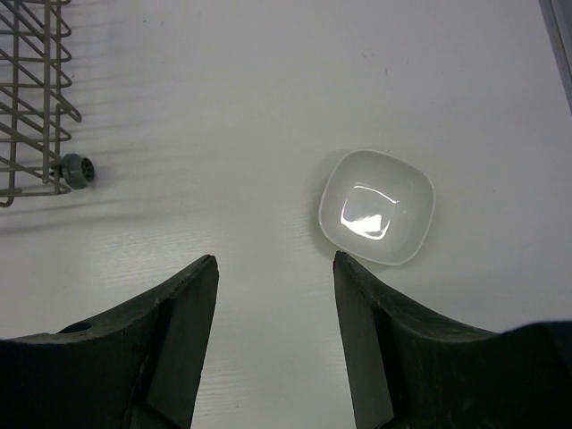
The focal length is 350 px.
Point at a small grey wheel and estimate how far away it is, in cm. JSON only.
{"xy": [78, 172], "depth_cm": 34.1}
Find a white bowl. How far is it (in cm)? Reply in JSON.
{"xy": [378, 200], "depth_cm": 37.6}
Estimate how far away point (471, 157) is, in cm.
38.8
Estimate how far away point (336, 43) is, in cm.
40.8
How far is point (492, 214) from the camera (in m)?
0.38
